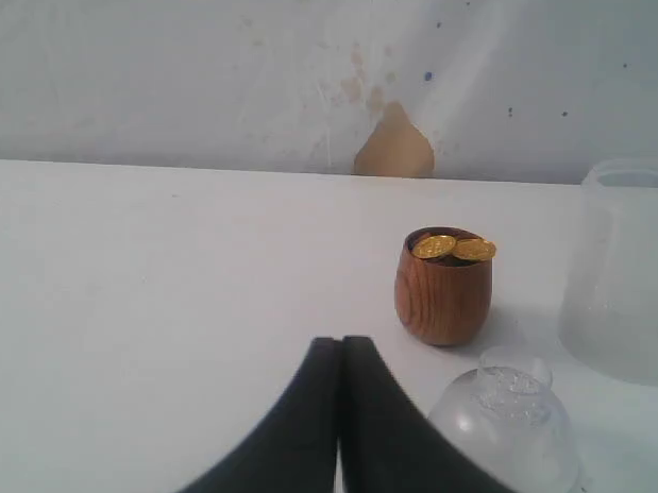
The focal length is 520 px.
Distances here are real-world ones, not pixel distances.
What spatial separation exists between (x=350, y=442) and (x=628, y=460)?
307 mm

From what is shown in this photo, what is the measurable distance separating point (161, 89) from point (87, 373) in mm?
472

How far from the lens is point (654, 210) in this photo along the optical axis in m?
0.33

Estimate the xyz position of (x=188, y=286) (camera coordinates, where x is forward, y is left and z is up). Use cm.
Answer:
(49.6, 13.2, -3.7)

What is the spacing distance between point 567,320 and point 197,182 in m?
0.51

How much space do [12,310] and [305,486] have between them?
48.2 centimetres

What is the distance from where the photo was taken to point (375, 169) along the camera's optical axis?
30.32 inches

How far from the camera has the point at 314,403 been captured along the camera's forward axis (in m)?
0.09

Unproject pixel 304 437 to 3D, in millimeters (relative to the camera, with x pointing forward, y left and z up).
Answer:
(77, 4, -27)

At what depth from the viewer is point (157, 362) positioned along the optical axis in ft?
1.32

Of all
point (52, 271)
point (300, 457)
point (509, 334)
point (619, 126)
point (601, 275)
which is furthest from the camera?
point (619, 126)

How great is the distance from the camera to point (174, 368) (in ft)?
1.31

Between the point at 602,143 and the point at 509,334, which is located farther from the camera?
the point at 602,143

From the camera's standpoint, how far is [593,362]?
1.294 ft

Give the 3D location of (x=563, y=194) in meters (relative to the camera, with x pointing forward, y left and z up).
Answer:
(0.692, -0.311, 0.068)

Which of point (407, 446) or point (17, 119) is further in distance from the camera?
point (17, 119)

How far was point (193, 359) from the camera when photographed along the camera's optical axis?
0.41 metres

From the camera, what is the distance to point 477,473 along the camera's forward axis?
0.07 meters

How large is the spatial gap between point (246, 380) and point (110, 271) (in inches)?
8.46

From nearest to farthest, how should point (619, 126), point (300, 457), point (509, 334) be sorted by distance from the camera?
point (300, 457) < point (509, 334) < point (619, 126)

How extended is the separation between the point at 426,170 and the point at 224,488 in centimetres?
73.1

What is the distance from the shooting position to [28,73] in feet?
2.44

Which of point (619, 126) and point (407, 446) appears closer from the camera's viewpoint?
point (407, 446)
